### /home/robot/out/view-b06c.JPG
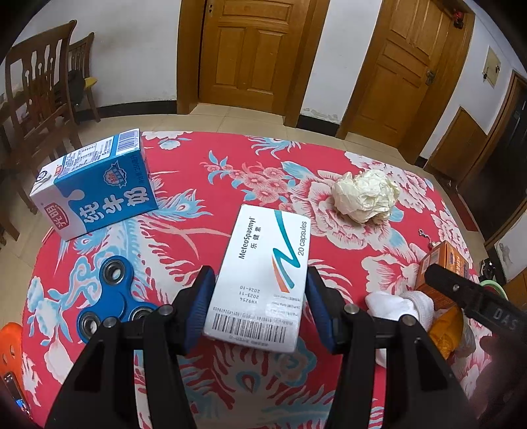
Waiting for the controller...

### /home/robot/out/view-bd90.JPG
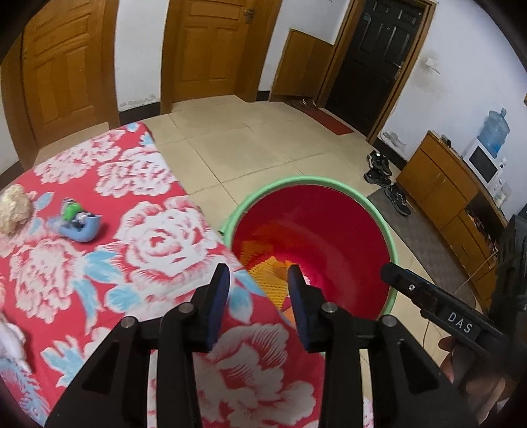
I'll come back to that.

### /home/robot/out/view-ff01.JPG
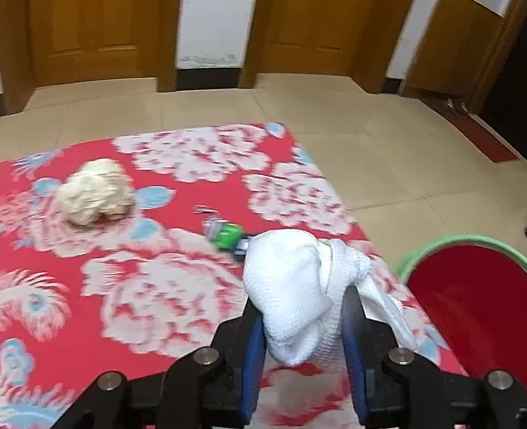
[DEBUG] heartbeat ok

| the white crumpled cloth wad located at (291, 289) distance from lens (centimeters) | 10.8 |
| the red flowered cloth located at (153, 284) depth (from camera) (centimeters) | 24.5 |
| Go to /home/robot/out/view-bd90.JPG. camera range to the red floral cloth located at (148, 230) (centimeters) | 16.9 |
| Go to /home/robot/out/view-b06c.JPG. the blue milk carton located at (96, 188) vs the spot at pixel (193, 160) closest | blue milk carton located at (96, 188) |
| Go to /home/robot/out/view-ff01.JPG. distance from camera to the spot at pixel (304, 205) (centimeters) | 33.2 |
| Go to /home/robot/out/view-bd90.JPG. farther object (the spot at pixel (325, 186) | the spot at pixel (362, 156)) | spot at pixel (362, 156) |
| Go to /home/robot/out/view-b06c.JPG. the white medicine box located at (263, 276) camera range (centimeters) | 10.9 |
